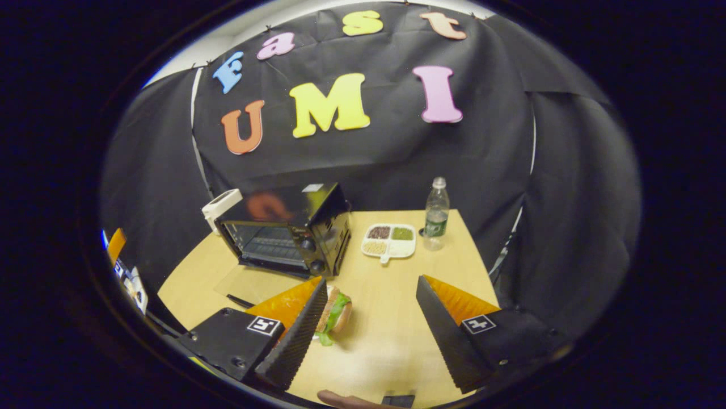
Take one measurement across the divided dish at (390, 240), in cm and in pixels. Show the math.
Actual size ≈ 16.4 cm
Opposite edges: (362, 242), (416, 244)
Size in pixels = √((416 - 362)² + (244 - 242)²) = 54 px
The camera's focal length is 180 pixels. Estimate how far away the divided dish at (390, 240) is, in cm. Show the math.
Distance from the camera = focal length · actual size / size in pixels = 180 · 16.4 / 54 = 54.7 cm
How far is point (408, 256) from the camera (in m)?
0.482
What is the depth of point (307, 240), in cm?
37.6
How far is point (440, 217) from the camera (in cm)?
44.6
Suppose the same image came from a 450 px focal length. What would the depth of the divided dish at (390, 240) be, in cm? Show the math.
Distance from the camera = focal length · actual size / size in pixels = 450 · 16.4 / 54 = 136.7 cm
